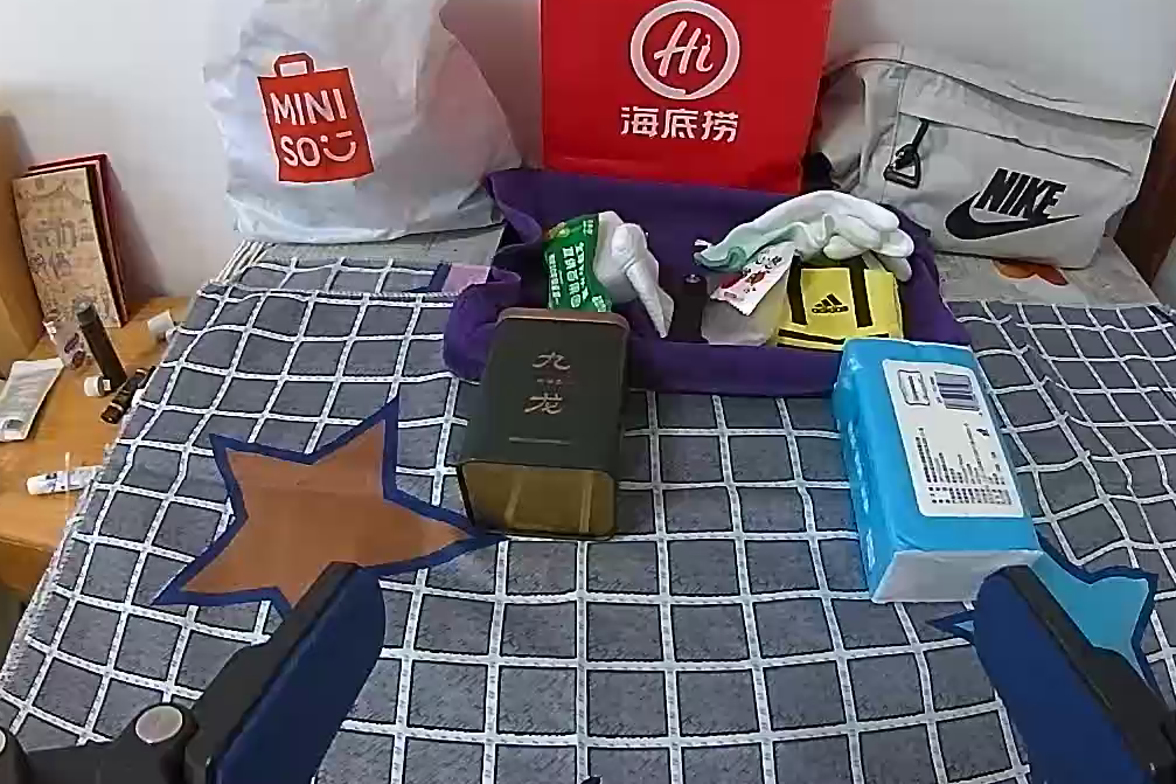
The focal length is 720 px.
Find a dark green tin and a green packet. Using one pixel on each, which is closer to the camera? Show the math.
Dark green tin: pixel (543, 415), depth: about 36.1 cm
Green packet: pixel (570, 263), depth: about 51.1 cm
Comparison: 36.1 < 51.1
Answer: dark green tin
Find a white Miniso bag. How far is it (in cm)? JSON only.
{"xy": [329, 57], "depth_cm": 41.6}
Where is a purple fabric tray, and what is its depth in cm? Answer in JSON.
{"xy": [711, 367], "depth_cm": 45.6}
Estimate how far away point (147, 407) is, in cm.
39.5
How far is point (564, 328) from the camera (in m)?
0.41
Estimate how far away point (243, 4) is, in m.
0.39
